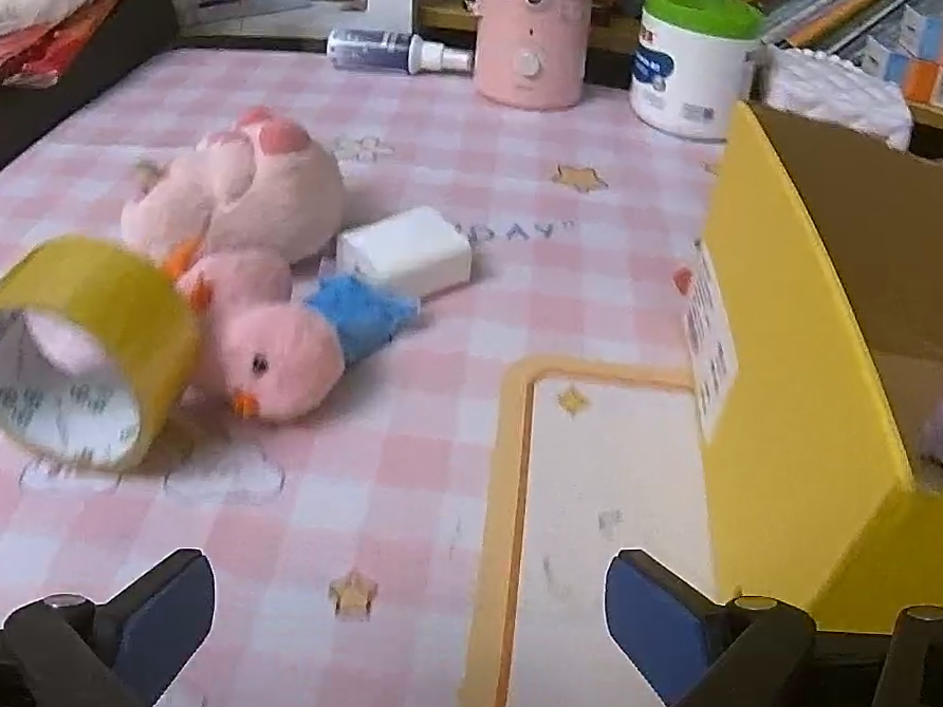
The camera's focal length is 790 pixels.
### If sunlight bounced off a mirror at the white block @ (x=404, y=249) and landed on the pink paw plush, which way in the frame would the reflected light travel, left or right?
left

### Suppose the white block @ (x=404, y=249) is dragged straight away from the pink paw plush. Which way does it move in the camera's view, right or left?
right

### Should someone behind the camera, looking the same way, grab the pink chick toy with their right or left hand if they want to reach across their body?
right

